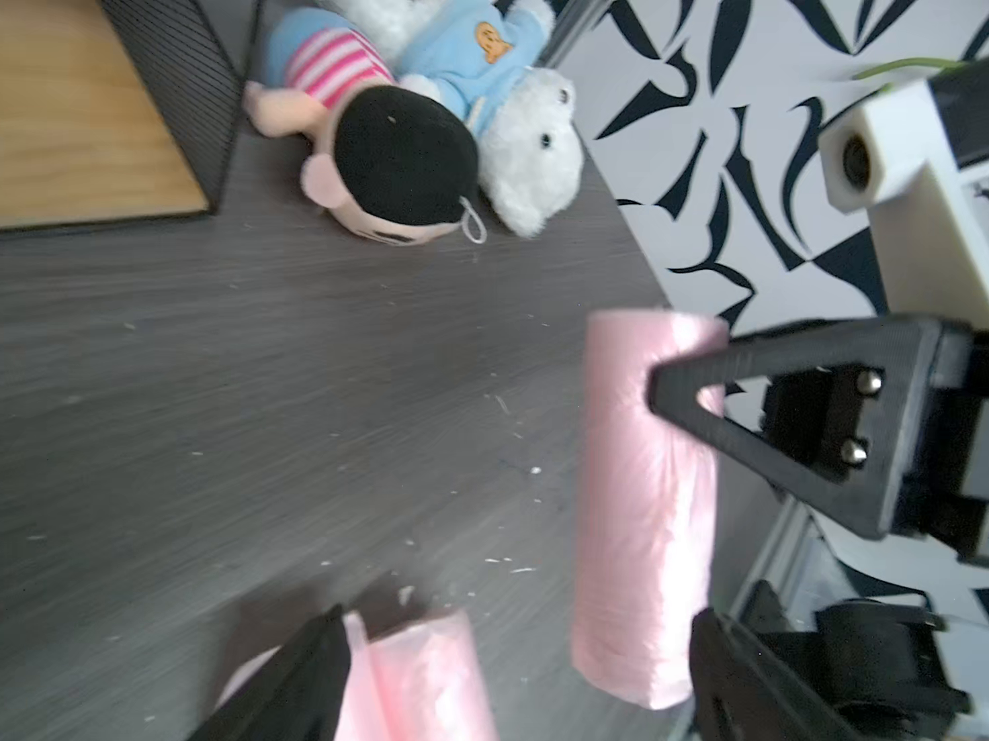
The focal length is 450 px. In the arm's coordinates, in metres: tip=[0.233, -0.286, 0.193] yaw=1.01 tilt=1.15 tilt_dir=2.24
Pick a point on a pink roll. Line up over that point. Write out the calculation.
Pink roll: at (648, 471)
Spot straight below the gripper: (294, 670)
Gap right in the image ≈ 0.070 m
Gap up in the image ≈ 0.057 m
Image right, in the arm's axes = (cos(yaw), sin(yaw)) = (cos(1.01), sin(1.01)) = (0.532, 0.847)
Image up, in the arm's axes = (-sin(yaw), cos(yaw)) = (-0.847, 0.532)
Move = gap right × image right + gap up × image up = 0.070 × (0.532, 0.847) + 0.057 × (-0.847, 0.532) = (-0.011, 0.090) m
Target = tip + move = (0.233, -0.286) + (-0.011, 0.090) = (0.222, -0.196) m
Distance to move = √((-0.011)² + 0.090²) = 0.091 m
Lined up to begin with (within 0.02 m)? 0.091 ≥ 0.02, so no
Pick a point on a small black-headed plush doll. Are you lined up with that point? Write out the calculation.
Small black-headed plush doll: at (388, 172)
Spot straight below the gripper: (294, 670)
Gap right in the image ≈ -0.025 m (as if seen from straight overhead; perspective puts the point's pixel right of the landing spot)
Gap up in the image ≈ 0.244 m
Image right, in the arm's axes = (cos(yaw), sin(yaw)) = (cos(1.01), sin(1.01)) = (0.532, 0.847)
Image up, in the arm's axes = (-sin(yaw), cos(yaw)) = (-0.847, 0.532)
Move = gap right × image right + gap up × image up = -0.025 × (0.532, 0.847) + 0.244 × (-0.847, 0.532) = (-0.220, 0.109) m
Target = tip + move = (0.233, -0.286) + (-0.220, 0.109) = (0.013, -0.177) m
Distance to move = √((-0.220)² + 0.109²) = 0.246 m
Lined up (within 0.02 m)? 0.246 ≥ 0.02, so no
